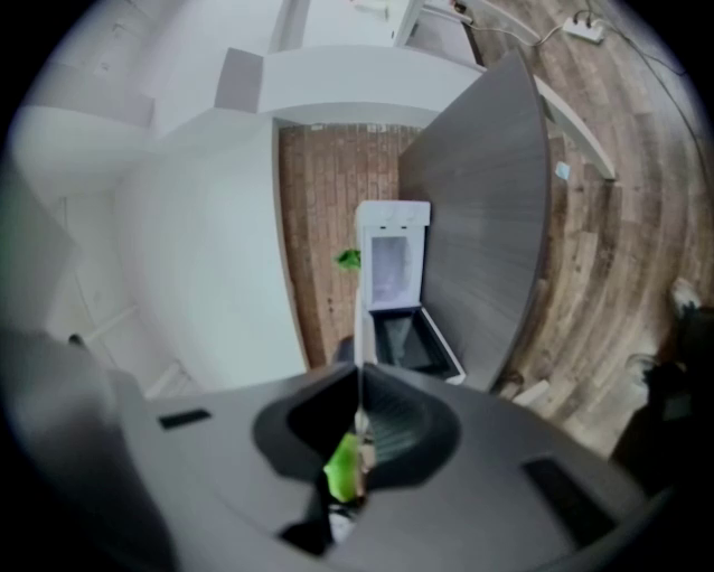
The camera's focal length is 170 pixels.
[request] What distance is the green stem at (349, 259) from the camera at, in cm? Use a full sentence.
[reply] Measured from the camera, the green stem at (349, 259) is 66.7 centimeters away.
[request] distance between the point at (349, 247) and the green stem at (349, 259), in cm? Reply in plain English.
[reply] Straight-line distance, the point at (349, 247) to the green stem at (349, 259): 30.7 centimeters.
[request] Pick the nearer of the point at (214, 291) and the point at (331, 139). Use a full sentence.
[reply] Of the point at (214, 291) and the point at (331, 139), the lower depth value goes to the point at (331, 139).
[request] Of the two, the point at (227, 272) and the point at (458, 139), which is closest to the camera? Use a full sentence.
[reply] Measured from the camera, the closer of the point at (227, 272) and the point at (458, 139) is the point at (458, 139).
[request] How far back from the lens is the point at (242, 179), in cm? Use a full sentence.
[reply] The point at (242, 179) lies at roughly 66.3 centimeters from the camera.
